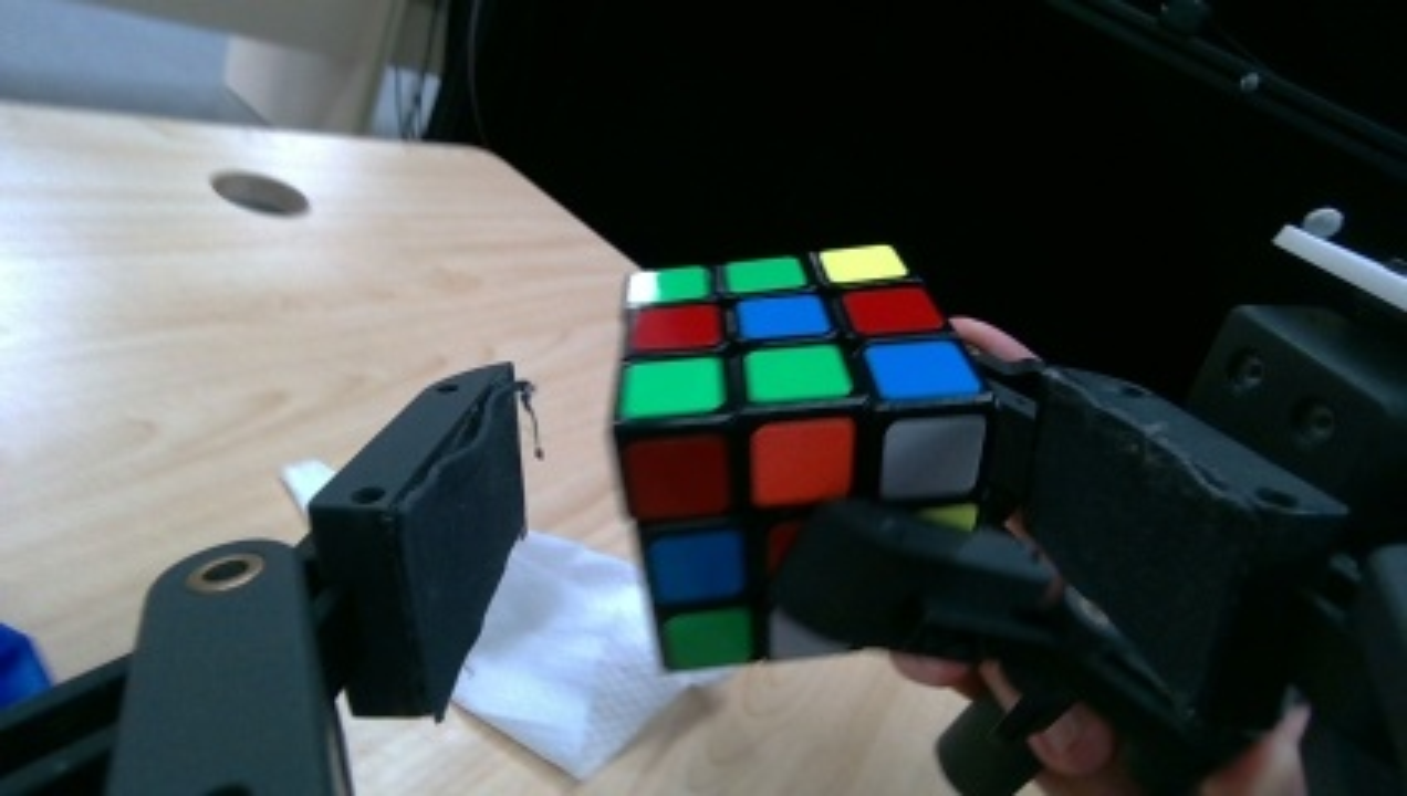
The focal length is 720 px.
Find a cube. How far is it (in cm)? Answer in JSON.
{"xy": [798, 449], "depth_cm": 10.7}
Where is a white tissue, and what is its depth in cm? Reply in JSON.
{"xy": [565, 648], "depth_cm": 25.7}
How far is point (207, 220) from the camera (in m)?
0.371
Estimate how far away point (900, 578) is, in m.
0.107
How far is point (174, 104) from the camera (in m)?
1.687
